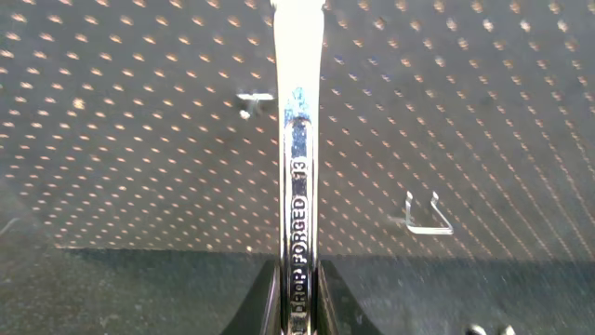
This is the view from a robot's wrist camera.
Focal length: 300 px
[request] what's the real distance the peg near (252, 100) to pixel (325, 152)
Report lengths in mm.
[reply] 85 millimetres
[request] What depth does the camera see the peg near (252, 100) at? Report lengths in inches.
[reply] 10.0 inches
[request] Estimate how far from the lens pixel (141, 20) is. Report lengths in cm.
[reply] 21.5 centimetres
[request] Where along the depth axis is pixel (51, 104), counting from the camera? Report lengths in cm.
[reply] 26.3 centimetres
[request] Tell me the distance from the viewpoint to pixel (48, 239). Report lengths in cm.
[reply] 41.5 centimetres
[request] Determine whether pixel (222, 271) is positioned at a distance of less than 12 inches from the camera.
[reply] no
